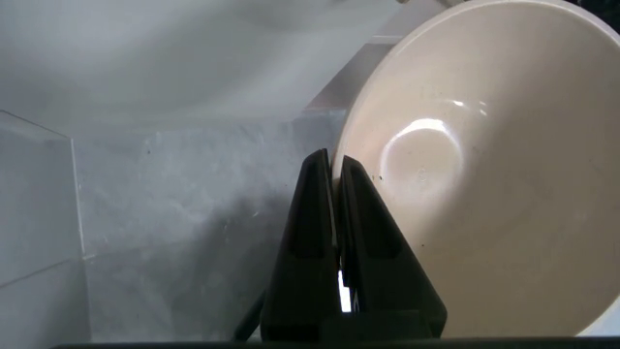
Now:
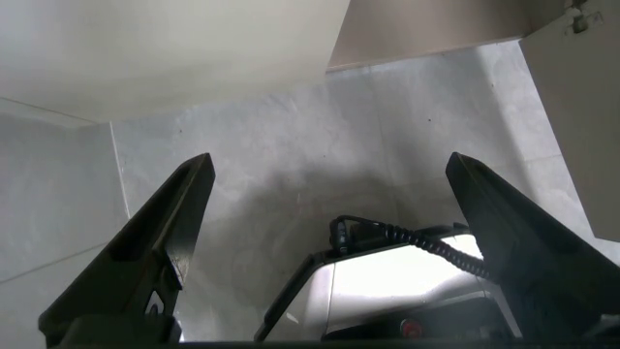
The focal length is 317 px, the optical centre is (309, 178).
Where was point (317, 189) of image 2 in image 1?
[278, 215]
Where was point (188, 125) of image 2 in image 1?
[157, 147]
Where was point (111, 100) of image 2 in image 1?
[107, 120]
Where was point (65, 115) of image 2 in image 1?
[48, 130]
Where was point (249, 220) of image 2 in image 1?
[211, 243]
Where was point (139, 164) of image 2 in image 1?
[100, 182]
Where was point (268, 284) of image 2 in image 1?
[226, 306]
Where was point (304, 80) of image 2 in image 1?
[280, 118]
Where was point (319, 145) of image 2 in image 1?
[281, 175]
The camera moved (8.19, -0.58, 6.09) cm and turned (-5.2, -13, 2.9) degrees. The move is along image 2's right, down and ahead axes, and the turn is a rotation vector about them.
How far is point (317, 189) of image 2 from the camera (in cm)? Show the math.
In image 1: (278, 215)
Lens distortion: small
Corrected for the turn = (278, 215) rotated by (5.2, 13, -2.9) degrees = (351, 186)
Disparity in x = 351 - 317 = 34 px
Pixels from centre = 351 - 309 = 42 px
Depth = (focal length * move right - pixels from centre * move ahead) / disparity = (317 * 8.19 - 42 * 6.09) / 34 = (2596.23 - 255.78) / 34 = 2340.45 / 34 = 68.8 cm
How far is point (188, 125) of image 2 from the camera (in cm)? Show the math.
In image 1: (157, 147)
Lens distortion: small
Corrected for the turn = (157, 147) rotated by (5.2, 13, -2.9) degrees = (235, 127)
Disparity in x = 235 - 188 = 47 px
Pixels from centre = 235 - 309 = -74 px
Depth = (focal length * move right - pixels from centre * move ahead) / disparity = (317 * 8.19 - (-74) * 6.09) / 47 = (2596.23 - (-450.66)) / 47 = 3046.89 / 47 = 64.8 cm
